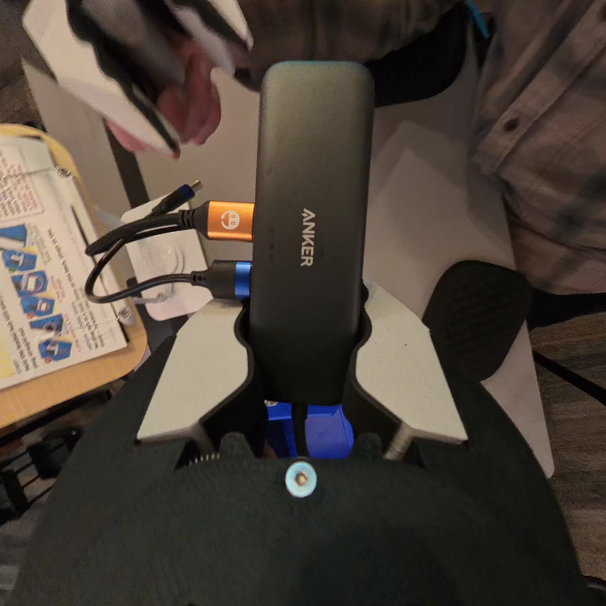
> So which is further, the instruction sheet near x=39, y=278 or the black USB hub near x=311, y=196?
instruction sheet
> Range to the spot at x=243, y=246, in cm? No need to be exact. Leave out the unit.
47
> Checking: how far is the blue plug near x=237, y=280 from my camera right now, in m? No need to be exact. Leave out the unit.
0.10
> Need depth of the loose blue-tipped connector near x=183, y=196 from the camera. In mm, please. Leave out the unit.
143
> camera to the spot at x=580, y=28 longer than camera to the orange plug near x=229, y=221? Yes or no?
yes
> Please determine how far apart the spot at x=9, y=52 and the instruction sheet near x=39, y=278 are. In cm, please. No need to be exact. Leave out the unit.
212
